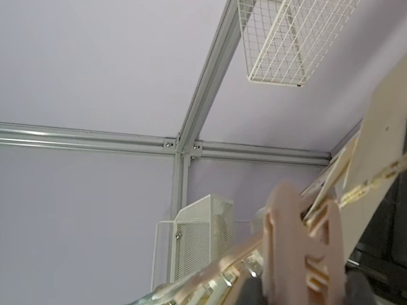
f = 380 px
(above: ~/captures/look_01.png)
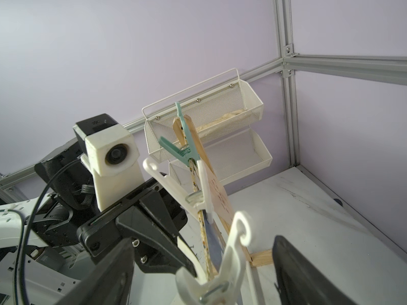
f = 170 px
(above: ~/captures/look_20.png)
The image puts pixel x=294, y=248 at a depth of 8.1 cm.
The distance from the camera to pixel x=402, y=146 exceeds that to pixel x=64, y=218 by 12.1 cm.
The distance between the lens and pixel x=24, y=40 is 42.1 cm.
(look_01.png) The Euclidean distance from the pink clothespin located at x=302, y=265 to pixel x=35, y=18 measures 62.9 cm.
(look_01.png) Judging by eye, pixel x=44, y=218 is 85.9 cm from the camera.
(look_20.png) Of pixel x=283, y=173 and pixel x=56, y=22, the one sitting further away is pixel x=283, y=173.
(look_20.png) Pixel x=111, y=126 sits 13.7 cm from the camera.
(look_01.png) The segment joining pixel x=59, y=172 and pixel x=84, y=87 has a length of 20.5 cm.
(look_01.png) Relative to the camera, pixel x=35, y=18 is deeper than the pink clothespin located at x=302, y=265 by 52.6 cm.
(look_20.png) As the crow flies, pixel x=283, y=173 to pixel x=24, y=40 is 90.8 cm.
